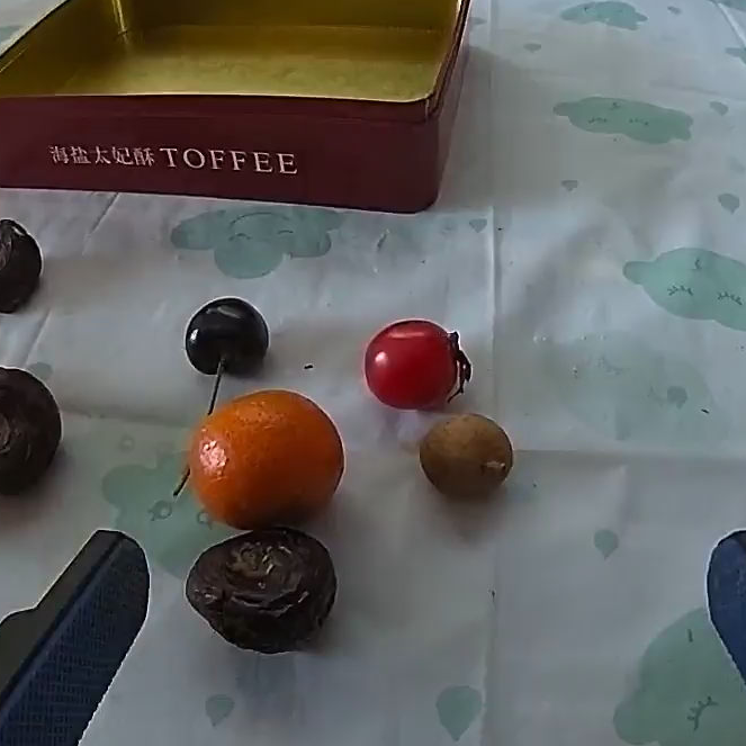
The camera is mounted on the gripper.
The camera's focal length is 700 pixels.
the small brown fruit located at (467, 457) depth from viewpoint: 18.9 centimetres.
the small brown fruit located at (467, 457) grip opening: 2.5 centimetres.
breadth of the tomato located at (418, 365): 3.2 centimetres.
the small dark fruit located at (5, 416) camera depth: 18.6 centimetres.
